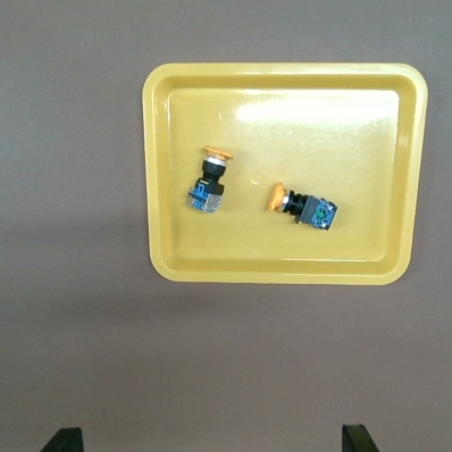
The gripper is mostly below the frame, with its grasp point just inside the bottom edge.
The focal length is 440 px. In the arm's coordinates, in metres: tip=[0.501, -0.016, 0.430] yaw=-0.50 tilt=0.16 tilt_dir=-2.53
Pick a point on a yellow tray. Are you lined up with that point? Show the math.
Yellow tray: pixel (274, 256)
Spot straight below the gripper: (253, 236)
Gap right in the picture ~ 0.027 m
Gap up in the picture ~ -0.027 m
Picture right, in the arm's axes = (cos(yaw), sin(yaw)) = (cos(-0.50), sin(-0.50)) = (0.878, -0.479)
Picture up, in the arm's axes = (-sin(yaw), cos(yaw)) = (0.479, 0.878)
Move = gap right * picture right + gap up * picture up = 0.027 * (0.878, -0.479) + (-0.027) * (0.479, 0.878) = (0.011, -0.037) m
Goal = tip + move = (0.501, -0.016) + (0.011, -0.037) = (0.512, -0.053) m
Distance to move = sqrt(0.011**2 + (-0.037)**2) = 0.039 m
Lined up (within 0.02 m)? 0.039 >= 0.02, so no
